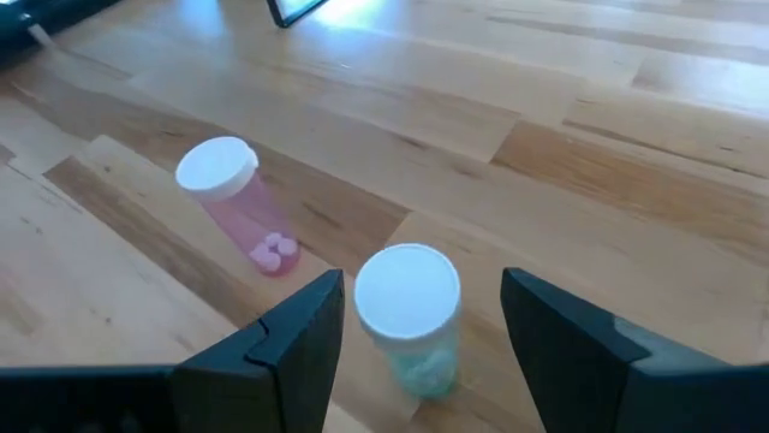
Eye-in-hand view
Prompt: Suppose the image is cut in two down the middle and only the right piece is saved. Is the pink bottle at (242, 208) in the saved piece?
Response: no

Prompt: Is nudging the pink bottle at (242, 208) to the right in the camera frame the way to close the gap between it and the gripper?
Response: yes

